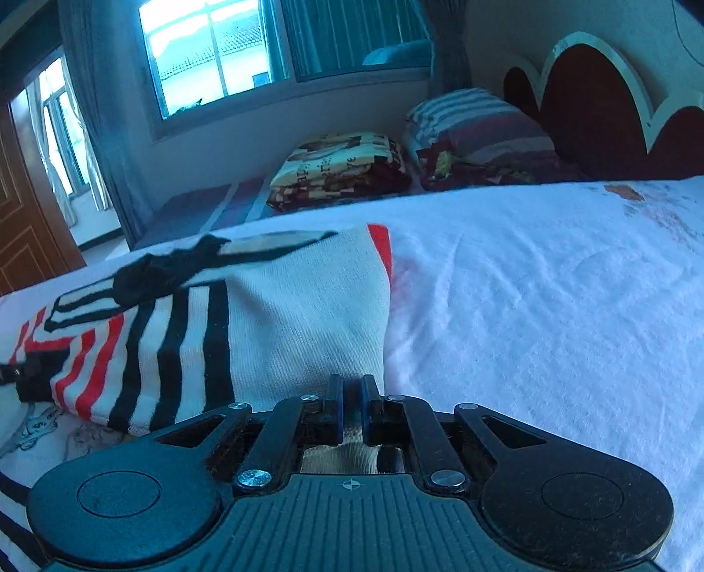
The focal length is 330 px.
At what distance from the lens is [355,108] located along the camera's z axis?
4.855 ft

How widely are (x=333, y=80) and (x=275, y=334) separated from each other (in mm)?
1693

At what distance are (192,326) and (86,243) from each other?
3.928m

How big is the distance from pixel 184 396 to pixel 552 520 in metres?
0.190

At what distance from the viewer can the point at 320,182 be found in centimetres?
106.5

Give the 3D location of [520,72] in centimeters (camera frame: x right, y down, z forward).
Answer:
(84.2, -115.1, 115.4)

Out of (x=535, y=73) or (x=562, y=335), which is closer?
(x=562, y=335)

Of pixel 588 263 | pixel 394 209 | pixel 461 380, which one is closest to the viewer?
pixel 461 380

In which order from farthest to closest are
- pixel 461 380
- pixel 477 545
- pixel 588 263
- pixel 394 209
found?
pixel 394 209 → pixel 588 263 → pixel 461 380 → pixel 477 545

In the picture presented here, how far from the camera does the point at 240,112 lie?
144.4 cm

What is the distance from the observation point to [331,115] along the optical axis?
149.1cm

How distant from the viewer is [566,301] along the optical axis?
187mm

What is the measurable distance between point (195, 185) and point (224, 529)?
1.935 meters

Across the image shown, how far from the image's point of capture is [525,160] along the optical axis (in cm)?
94.1

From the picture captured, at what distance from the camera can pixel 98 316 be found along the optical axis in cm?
26.4

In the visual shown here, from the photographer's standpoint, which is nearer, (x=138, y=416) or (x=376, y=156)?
(x=138, y=416)

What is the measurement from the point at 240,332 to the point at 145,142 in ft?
6.243

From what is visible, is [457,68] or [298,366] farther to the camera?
[457,68]

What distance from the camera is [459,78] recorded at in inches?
53.22

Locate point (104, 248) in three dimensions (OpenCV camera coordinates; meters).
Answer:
(-2.683, -0.603, 2.771)

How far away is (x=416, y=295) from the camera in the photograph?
21.3 cm

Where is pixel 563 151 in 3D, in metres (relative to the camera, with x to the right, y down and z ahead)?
(0.902, -0.648, 1.058)

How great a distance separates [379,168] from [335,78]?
83.0 centimetres
